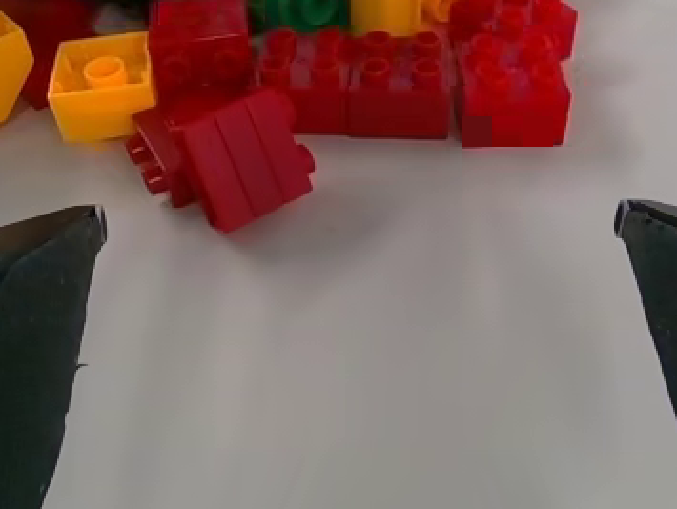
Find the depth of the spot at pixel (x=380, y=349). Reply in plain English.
The distance from the camera to the spot at pixel (x=380, y=349) is 195 millimetres.
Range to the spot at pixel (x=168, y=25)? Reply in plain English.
The camera is separated from the spot at pixel (x=168, y=25) by 239 millimetres.
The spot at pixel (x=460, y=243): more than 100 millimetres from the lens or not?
Yes.
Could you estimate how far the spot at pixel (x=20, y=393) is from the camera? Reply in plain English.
Looking through the camera, the spot at pixel (x=20, y=393) is about 75 millimetres away.
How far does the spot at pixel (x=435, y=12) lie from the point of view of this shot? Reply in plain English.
Measured from the camera, the spot at pixel (x=435, y=12) is 258 millimetres away.
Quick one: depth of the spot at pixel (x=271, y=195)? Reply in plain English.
The distance between the lens and the spot at pixel (x=271, y=195) is 216 millimetres.
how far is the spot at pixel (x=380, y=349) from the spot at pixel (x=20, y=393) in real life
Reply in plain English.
The real-world distance between the spot at pixel (x=20, y=393) and the spot at pixel (x=380, y=349) is approximately 127 millimetres.
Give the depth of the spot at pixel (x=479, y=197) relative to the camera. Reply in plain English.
The range from the camera to the spot at pixel (x=479, y=197) is 228 millimetres.
